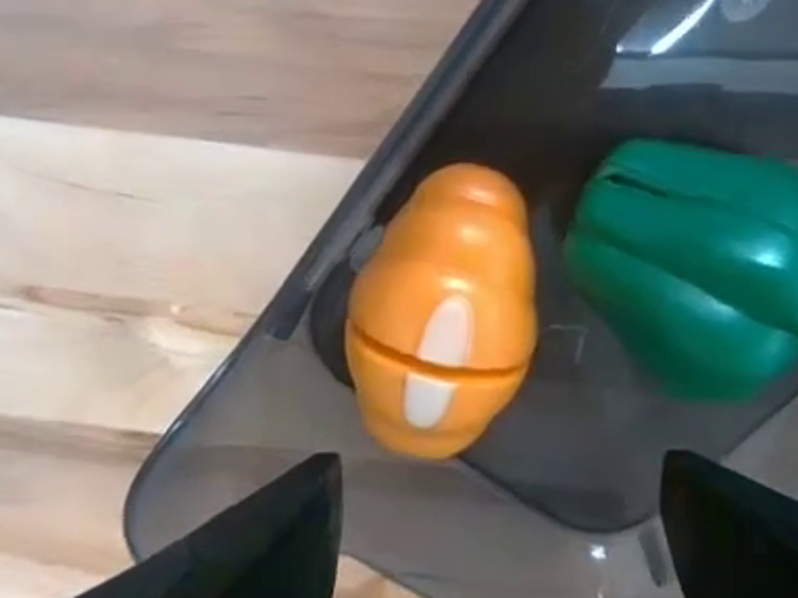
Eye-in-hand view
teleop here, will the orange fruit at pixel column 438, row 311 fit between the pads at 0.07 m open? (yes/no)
yes
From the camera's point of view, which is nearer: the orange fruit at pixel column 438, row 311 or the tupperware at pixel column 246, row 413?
orange fruit
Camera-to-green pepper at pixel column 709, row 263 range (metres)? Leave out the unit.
0.125
